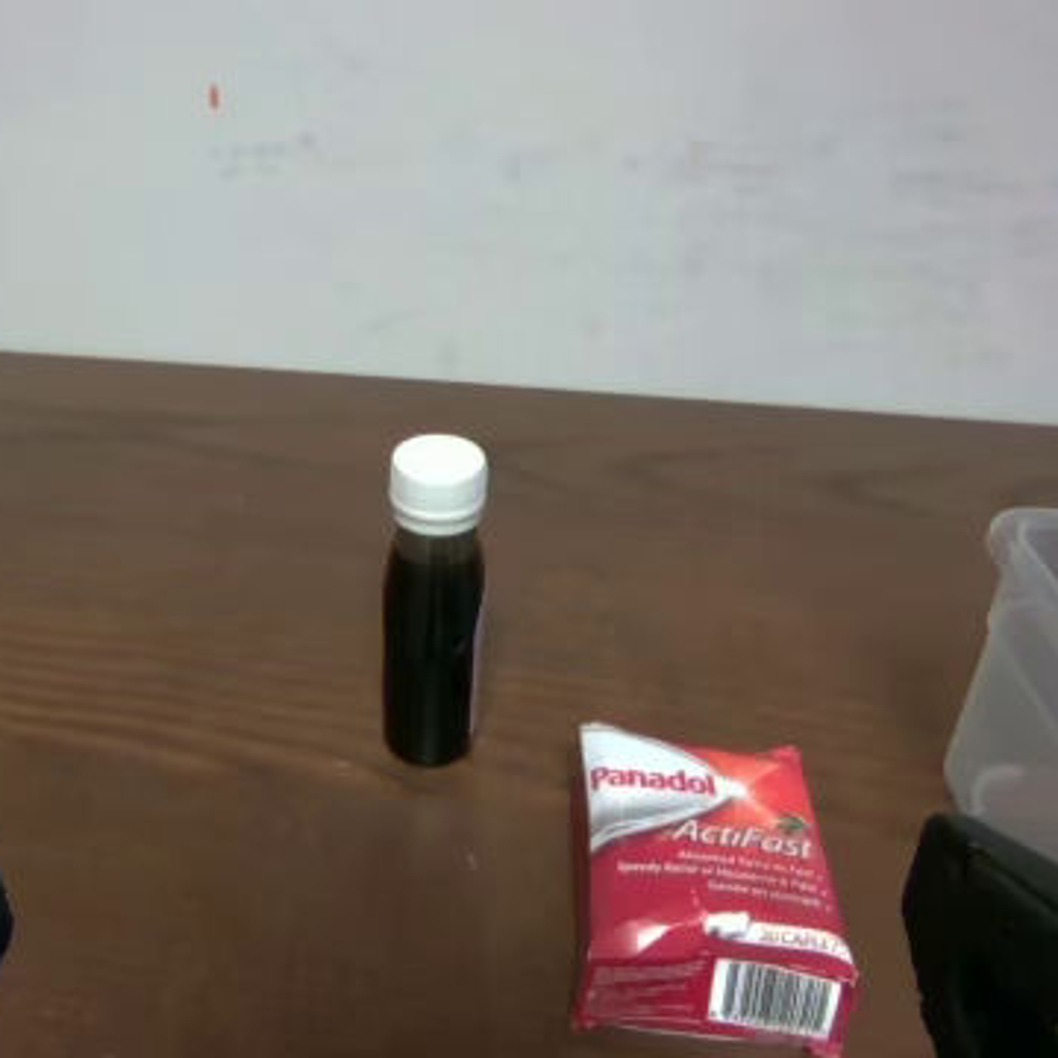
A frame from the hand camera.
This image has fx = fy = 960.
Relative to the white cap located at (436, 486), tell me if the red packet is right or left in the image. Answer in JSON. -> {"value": "right"}
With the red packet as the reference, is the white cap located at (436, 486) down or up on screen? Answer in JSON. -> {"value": "up"}
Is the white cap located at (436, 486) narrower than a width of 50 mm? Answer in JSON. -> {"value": true}
